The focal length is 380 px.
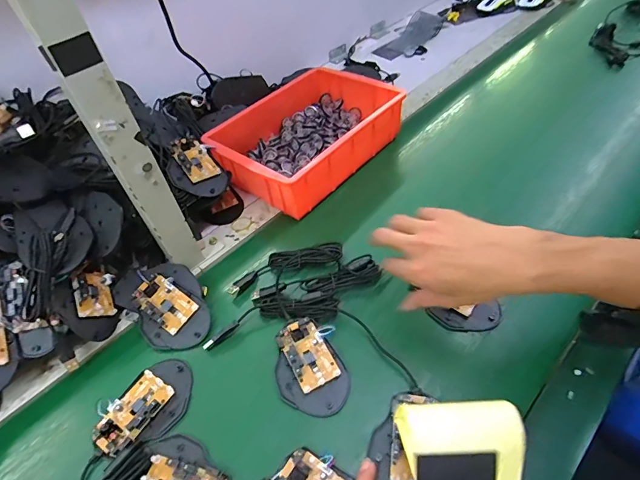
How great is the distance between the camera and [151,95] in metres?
0.69

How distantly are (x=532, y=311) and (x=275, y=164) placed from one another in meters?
0.42

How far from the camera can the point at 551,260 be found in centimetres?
31.7

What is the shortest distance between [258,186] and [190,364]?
0.27 meters

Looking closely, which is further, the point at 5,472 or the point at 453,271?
the point at 5,472

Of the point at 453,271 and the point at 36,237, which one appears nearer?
the point at 453,271

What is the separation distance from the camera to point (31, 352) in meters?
0.42

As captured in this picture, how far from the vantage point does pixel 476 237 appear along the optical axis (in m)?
0.34

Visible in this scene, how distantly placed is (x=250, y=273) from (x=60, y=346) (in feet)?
0.74

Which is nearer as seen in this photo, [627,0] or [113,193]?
[113,193]

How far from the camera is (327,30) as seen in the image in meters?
1.72

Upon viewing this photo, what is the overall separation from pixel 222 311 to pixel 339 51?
0.72m

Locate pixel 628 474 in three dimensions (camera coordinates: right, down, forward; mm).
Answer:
(360, 274, 448)

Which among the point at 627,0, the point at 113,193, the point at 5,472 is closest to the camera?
the point at 5,472

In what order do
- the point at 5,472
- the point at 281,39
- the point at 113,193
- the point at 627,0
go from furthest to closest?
the point at 281,39 → the point at 627,0 → the point at 113,193 → the point at 5,472

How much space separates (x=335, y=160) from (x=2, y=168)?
1.344ft

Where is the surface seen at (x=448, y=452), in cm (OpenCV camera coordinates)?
(10.2, 16.9, 30.6)

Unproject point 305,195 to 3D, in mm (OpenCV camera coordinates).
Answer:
(-20, -64, 547)

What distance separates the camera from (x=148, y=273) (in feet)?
1.62

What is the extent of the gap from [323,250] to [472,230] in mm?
208

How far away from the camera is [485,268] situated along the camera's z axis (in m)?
0.33

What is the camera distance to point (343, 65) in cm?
88.6

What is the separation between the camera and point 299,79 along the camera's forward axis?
0.71 meters
